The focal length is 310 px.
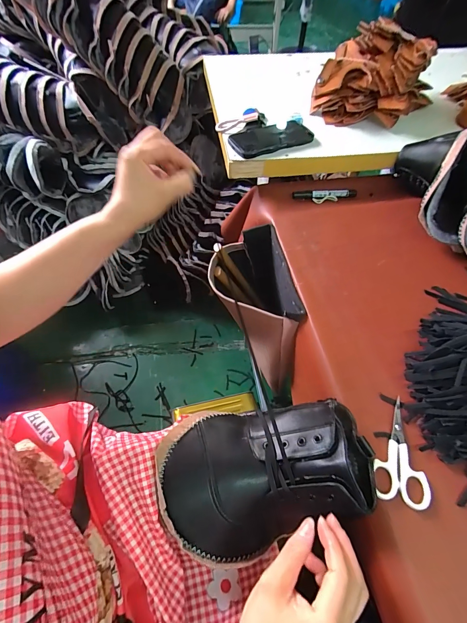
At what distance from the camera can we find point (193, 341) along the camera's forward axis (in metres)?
1.219

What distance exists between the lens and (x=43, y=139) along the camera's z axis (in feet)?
3.124

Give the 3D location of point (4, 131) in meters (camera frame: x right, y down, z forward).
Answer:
(-0.702, -0.551, 0.963)

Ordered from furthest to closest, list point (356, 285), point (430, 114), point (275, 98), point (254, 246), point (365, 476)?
point (275, 98), point (430, 114), point (254, 246), point (356, 285), point (365, 476)

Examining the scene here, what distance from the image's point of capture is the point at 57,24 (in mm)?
807

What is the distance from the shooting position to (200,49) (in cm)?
102.7

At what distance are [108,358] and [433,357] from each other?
3.513ft

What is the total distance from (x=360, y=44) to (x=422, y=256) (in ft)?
1.746

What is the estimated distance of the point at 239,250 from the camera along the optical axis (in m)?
0.619

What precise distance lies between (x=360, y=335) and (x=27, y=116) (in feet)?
3.629

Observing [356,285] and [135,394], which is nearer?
[356,285]

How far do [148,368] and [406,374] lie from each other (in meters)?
0.924

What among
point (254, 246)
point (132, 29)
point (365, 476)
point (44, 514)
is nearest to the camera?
point (44, 514)

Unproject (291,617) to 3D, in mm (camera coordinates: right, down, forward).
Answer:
(45, 237, 243)

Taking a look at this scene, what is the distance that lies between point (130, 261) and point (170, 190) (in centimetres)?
94.7

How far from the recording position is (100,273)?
107.4cm

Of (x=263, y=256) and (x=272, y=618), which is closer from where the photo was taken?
(x=272, y=618)

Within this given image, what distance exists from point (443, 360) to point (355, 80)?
641 millimetres

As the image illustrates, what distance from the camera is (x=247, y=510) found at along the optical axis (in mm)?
362

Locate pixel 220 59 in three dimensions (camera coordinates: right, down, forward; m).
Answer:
(-0.038, -0.773, 0.964)

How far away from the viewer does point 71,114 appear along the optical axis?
943mm

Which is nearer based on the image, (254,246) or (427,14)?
(254,246)

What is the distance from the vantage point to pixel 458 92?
79.2cm
